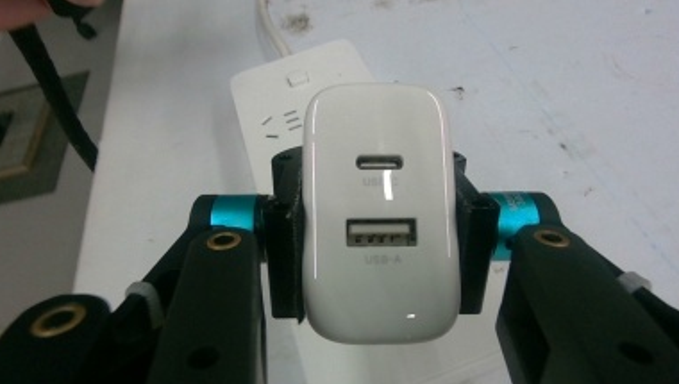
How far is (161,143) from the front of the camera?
0.911 ft

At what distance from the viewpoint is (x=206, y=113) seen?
0.290 metres

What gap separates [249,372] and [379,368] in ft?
0.367

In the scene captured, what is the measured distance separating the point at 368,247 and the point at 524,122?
19.9 centimetres

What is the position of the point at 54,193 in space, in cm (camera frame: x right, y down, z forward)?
(-89.6, 0.6, 119.9)

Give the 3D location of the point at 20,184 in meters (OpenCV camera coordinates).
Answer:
(-1.040, -0.023, 1.241)

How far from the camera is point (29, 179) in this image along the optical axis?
124.8 centimetres

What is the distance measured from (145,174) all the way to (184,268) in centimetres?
22.5

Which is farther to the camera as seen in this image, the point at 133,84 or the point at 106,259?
the point at 133,84

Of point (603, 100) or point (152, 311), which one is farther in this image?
point (603, 100)

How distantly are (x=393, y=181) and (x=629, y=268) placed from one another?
161mm

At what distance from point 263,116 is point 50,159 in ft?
4.609

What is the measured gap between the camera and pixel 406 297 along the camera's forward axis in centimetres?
8.3

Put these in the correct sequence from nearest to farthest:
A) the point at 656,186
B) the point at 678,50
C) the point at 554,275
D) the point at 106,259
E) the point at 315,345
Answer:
the point at 554,275 < the point at 315,345 < the point at 656,186 < the point at 106,259 < the point at 678,50

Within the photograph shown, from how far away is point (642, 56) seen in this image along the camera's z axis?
260mm

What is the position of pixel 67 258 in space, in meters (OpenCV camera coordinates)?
(-0.756, 0.183, 1.055)

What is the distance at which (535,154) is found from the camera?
0.746 ft

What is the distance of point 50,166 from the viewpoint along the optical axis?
126.5 cm

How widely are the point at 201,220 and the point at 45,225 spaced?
1.346 meters

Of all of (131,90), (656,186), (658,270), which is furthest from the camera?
(131,90)

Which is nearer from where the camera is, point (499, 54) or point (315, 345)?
point (315, 345)

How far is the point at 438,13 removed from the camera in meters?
0.318

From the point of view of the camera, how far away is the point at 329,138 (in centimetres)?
9.2
